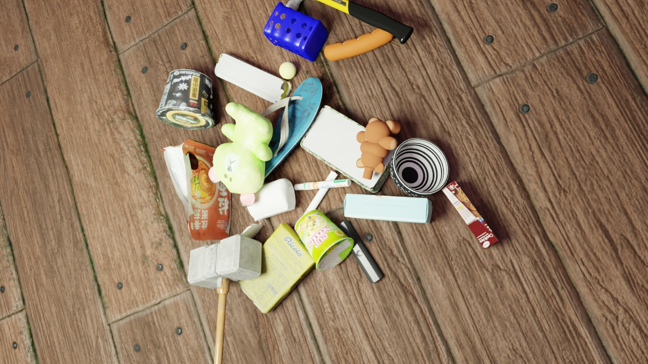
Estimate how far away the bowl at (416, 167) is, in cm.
96.0
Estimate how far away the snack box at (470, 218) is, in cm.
93.0
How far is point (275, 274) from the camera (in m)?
1.03
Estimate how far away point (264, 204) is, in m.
1.02
